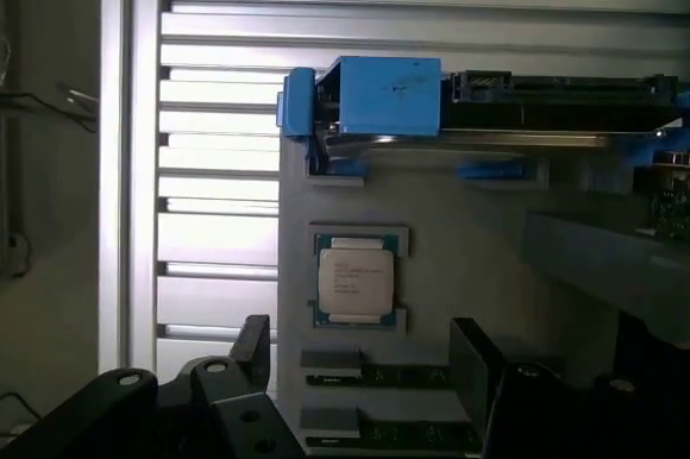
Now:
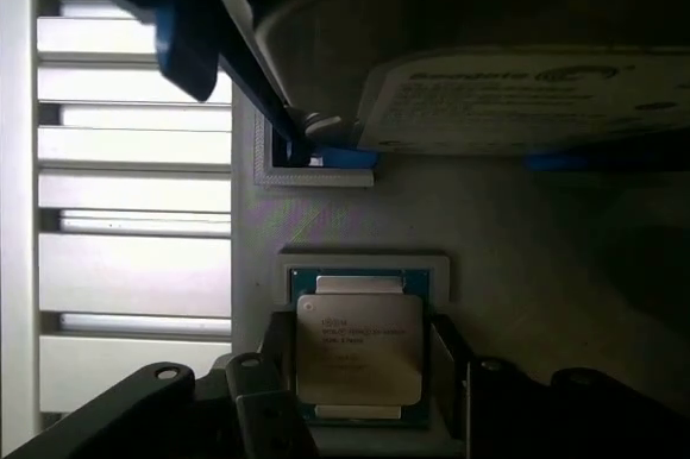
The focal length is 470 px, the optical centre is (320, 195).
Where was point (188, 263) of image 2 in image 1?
[251, 232]
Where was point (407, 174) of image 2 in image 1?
[385, 178]
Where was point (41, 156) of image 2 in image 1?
[160, 165]
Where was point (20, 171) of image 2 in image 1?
[147, 174]
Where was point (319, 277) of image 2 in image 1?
[333, 239]
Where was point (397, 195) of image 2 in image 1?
[379, 191]
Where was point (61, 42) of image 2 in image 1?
[174, 95]
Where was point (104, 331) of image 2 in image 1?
[196, 274]
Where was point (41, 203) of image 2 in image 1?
[160, 194]
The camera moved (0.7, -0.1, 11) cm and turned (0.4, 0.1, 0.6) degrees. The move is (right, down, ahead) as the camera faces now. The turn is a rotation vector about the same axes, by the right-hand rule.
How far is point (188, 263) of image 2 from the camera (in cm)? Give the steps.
In image 1: (251, 232)
Lens distortion: small
With the camera's turn undone = (251, 232) rotated by (-0.4, -0.1, -0.6) degrees = (251, 236)
Parallax in x = 251 − 188 = 63 px
Pixels from centre = 251 − 320 = -69 px
Depth = (focal length × move right − pixels from centre × move ahead) ÷ parallax = (470 × 0.7 − (-69) × 11) ÷ 63 = (329 − (-759)) ÷ 63 = 1088 ÷ 63 = 17.3 cm
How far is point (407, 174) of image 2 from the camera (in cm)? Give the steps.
In image 1: (385, 178)
Lens distortion: small
With the camera's turn undone = (385, 178) rotated by (-0.4, -0.1, -0.6) degrees = (384, 181)
Parallax in x = 384 − 407 = -23 px
Pixels from centre = 384 − 320 = 64 px
Depth = (focal length × move right − pixels from centre × move ahead) ÷ parallax = (470 × 0.7 − 64 × 11) ÷ (-23) = (329 − 704) ÷ (-23) = -375 ÷ (-23) = 16.3 cm
